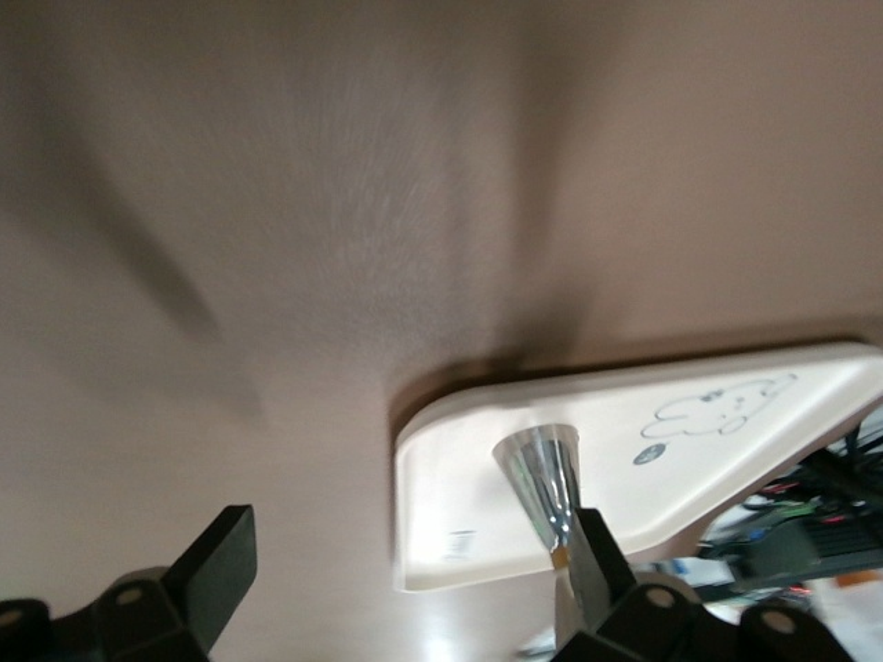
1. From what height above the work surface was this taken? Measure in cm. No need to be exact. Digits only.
10
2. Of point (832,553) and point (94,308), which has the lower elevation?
point (94,308)
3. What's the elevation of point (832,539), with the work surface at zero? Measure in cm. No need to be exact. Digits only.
3
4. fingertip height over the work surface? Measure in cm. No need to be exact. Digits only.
5
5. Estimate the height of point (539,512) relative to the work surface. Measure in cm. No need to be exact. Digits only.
3
